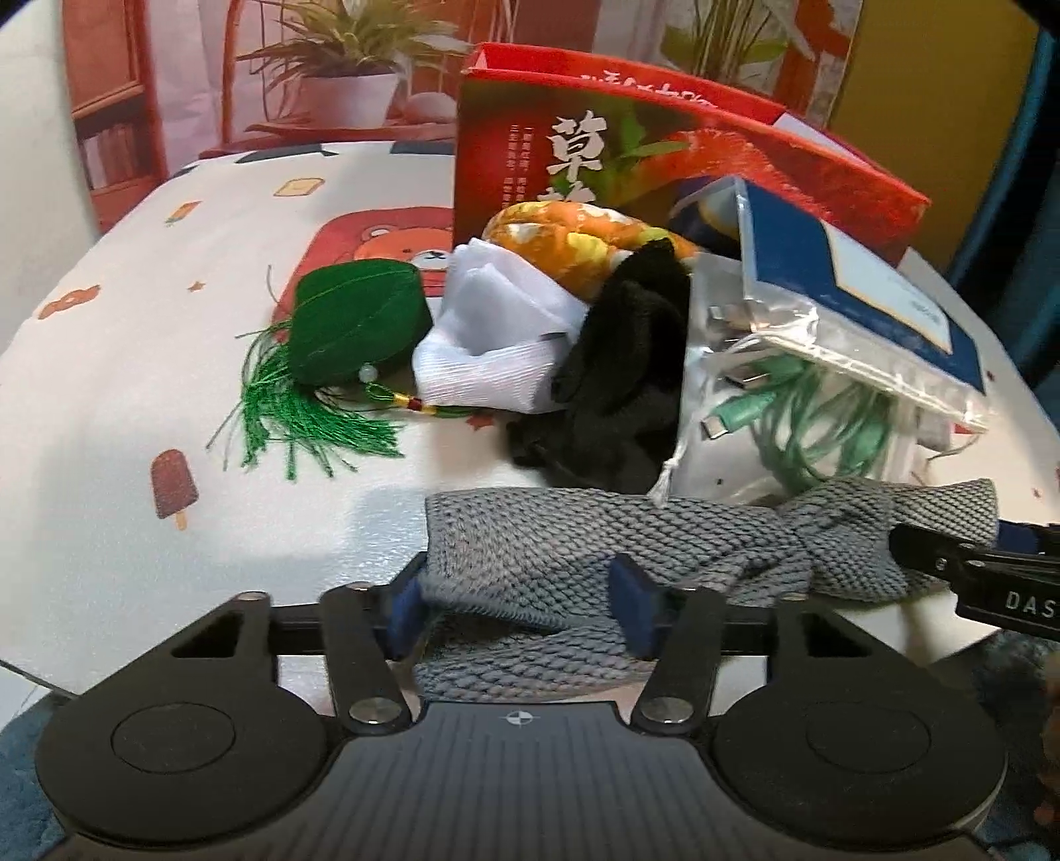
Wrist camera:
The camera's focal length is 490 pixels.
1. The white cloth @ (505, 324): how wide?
About 5.2 centimetres across.
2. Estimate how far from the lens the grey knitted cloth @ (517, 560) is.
Estimated at 14.3 centimetres.
